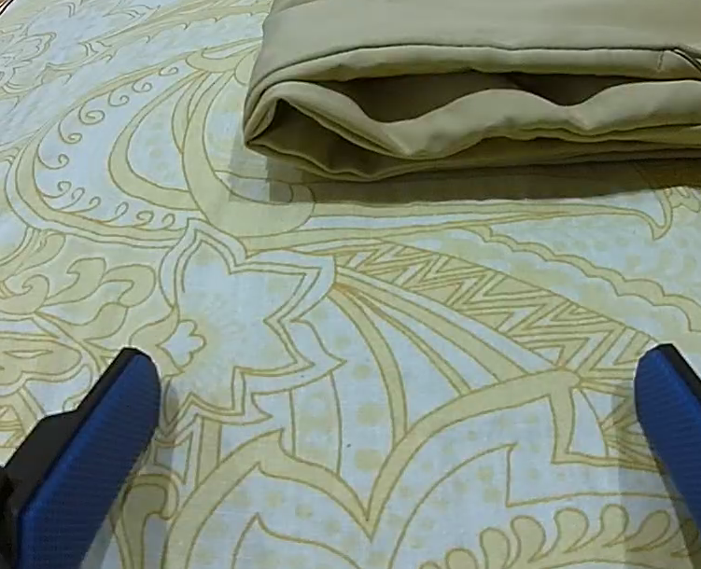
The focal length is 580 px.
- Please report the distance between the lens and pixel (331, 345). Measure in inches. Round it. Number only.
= 5
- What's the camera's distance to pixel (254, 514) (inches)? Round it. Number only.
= 4
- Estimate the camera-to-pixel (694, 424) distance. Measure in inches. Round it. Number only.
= 3
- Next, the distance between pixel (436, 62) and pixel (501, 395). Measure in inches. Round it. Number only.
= 3
